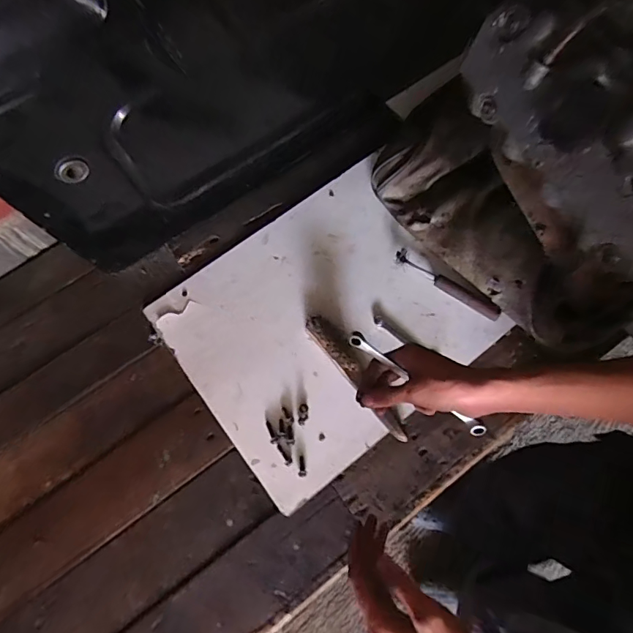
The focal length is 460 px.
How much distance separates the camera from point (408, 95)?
30.90 inches

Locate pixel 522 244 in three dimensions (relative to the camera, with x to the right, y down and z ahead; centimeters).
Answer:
(29.6, -10.4, 63.8)

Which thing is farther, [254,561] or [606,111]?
[254,561]

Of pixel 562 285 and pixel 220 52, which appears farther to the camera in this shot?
pixel 220 52

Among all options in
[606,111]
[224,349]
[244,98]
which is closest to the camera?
[606,111]

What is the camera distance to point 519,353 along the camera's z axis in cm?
65.2

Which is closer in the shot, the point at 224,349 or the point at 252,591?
the point at 252,591

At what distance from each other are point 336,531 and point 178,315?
37.3 centimetres

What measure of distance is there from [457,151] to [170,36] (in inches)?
18.55

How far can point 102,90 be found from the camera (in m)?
0.725

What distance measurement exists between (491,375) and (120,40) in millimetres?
711

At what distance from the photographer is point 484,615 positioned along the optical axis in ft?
2.249

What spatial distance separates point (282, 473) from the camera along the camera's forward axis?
61.1 centimetres

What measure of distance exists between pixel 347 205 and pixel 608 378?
0.458 meters

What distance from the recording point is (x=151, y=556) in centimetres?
60.9

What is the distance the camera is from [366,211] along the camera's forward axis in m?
0.725

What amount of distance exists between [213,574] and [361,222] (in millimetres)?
530

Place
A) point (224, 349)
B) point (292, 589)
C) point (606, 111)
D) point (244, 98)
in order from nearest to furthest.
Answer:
point (606, 111) < point (292, 589) < point (224, 349) < point (244, 98)

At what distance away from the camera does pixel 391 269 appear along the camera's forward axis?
69.4cm

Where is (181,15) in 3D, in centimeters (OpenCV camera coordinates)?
(-20.2, -45.3, 69.4)

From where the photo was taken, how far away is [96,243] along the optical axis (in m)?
0.703

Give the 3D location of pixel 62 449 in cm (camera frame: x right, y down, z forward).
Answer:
(-35.1, 18.4, 66.6)

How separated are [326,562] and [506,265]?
46.2 cm
